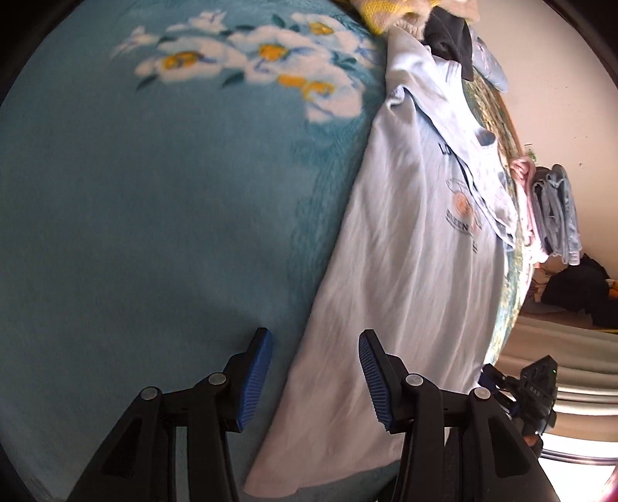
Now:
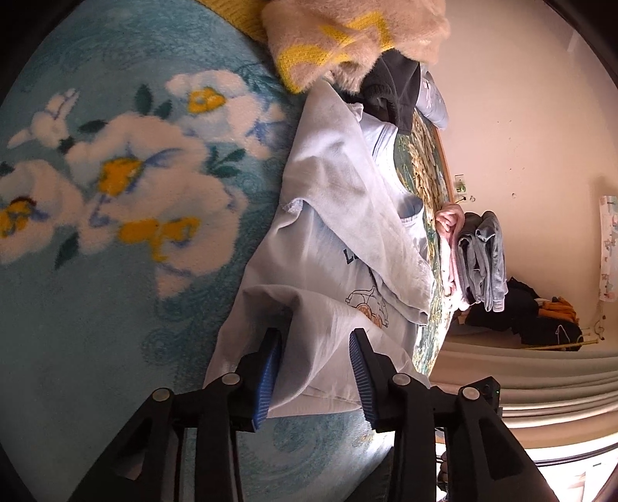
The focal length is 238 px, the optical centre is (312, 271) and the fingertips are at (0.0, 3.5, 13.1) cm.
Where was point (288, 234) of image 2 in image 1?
[399, 110]
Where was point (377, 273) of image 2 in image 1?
[468, 169]
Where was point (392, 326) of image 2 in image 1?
[484, 232]
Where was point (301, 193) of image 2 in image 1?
[402, 83]
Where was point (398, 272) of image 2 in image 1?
[483, 184]
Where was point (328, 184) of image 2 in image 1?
[419, 85]
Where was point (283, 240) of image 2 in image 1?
[395, 113]
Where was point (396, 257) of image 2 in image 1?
[481, 171]
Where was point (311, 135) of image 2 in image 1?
[399, 55]
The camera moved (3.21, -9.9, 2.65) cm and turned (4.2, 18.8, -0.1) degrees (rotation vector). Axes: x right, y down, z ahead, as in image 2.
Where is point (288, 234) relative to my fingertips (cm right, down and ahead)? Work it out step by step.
In image 1: (399, 110)
Lens distortion: too large to triangulate
Depth ≈ 15.4 cm
Right of the camera = (x − centre x) × depth ÷ focal length = (288 − 312) × 15.4 ÷ 238 = -1.6 cm
Down from the camera = (y − centre y) × depth ÷ focal length = (234 − 271) × 15.4 ÷ 238 = -2.4 cm
From the fingertips = (right, down, depth) − fingertips = (-1.6, -2.4, 15.4) − (0.0, 3.5, 13.1) = (-1.6, -5.9, 2.3) cm
Between the fingers? no
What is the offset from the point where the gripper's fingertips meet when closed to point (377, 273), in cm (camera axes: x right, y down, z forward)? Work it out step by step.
In image 1: (468, 169)
Lens distortion: too large to triangulate
Depth ≈ 23.9 cm
Right of the camera = (x − centre x) × depth ÷ focal length = (377 − 312) × 23.9 ÷ 238 = 6.5 cm
Down from the camera = (y − centre y) × depth ÷ focal length = (273 − 271) × 23.9 ÷ 238 = 0.2 cm
From the fingertips = (right, down, depth) − fingertips = (6.5, 0.2, 23.9) − (0.0, 3.5, 13.1) = (6.5, -3.3, 10.8) cm
Between the fingers? no
